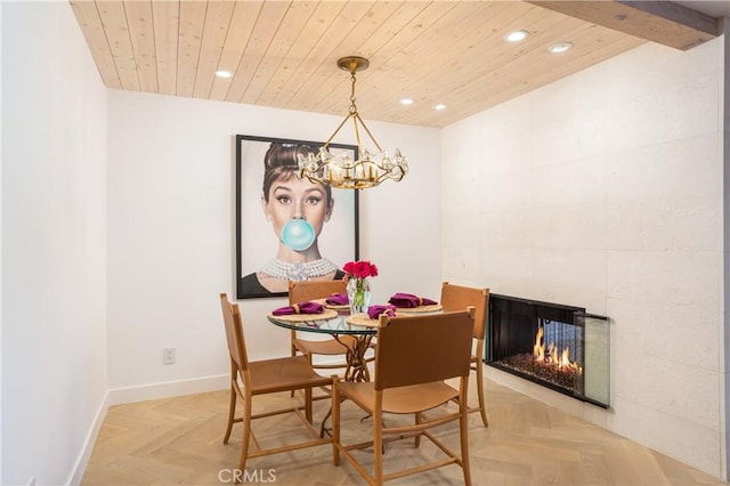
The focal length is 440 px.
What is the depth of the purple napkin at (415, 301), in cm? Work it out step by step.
Edges: (388, 302), (436, 302)
Physical span ~ 32.5 cm
Span in the image = 436 - 388 = 48 px
Distance from the camera = focal length * physical span / span in the image = 440 * 32.5 / 48 = 297.9 cm
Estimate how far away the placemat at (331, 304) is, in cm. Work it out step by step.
Edges: (309, 300), (347, 301)
Physical span ~ 25.8 cm
Span in the image = sqrt((347 - 309)**2 + (301 - 300)**2) = 38 px
Distance from the camera = focal length * physical span / span in the image = 440 * 25.8 / 38 = 298.7 cm
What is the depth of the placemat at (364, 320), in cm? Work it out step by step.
Edges: (345, 318), (379, 322)
Physical span ~ 19.1 cm
Span in the image = sqrt((379 - 345)**2 + (322 - 318)**2) = 34 px
Distance from the camera = focal length * physical span / span in the image = 440 * 19.1 / 34 = 247.2 cm
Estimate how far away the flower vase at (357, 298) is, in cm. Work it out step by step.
Edges: (357, 278), (360, 314)
Physical span ~ 23.0 cm
Span in the image = sqrt((360 - 357)**2 + (314 - 278)**2) = 36 px
Distance from the camera = focal length * physical span / span in the image = 440 * 23.0 / 36 = 281.1 cm
